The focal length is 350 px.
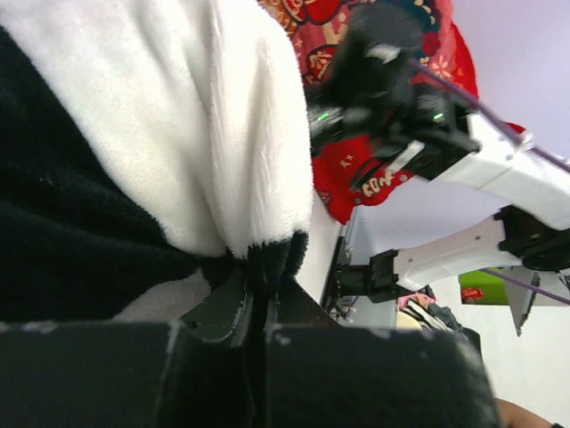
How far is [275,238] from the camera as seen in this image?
0.326ft

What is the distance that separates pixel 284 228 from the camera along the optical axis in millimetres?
100

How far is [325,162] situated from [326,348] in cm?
61.0

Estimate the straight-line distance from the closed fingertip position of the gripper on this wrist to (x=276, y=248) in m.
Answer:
0.05

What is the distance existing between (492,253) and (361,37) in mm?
390

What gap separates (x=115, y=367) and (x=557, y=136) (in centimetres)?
84.6

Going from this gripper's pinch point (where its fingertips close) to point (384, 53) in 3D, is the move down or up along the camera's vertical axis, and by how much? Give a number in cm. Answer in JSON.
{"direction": "up", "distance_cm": 13.5}

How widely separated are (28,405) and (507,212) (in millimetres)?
563

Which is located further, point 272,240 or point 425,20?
point 425,20

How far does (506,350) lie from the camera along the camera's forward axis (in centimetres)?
223.7

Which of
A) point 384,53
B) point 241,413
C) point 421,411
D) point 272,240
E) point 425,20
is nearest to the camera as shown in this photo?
point 421,411

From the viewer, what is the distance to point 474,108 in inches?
13.52

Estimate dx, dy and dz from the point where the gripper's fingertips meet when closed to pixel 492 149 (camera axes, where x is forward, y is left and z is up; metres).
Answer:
(0.190, -0.209, 0.084)

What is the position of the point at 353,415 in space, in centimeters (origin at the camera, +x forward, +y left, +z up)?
(2.8, -0.6, -1.6)

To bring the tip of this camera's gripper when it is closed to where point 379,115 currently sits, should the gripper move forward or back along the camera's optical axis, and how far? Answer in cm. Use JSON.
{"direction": "forward", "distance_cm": 15.2}

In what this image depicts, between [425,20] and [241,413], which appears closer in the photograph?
[241,413]

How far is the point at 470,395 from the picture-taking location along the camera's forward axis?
2.9 centimetres

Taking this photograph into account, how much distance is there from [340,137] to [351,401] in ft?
0.99

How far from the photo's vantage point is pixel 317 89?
0.974 ft

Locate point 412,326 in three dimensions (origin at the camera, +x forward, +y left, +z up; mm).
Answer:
(1663, -619, -518)

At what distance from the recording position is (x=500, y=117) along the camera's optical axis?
2.219ft

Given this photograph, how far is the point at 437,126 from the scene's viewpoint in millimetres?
303

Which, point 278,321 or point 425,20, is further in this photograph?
point 425,20

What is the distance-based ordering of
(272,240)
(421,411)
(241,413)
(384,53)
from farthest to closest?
(384,53) → (272,240) → (241,413) → (421,411)

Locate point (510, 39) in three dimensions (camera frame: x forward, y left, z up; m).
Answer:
(0.594, -0.391, 0.306)

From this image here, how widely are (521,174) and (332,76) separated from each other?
0.736 ft

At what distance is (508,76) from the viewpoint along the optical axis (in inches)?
24.78
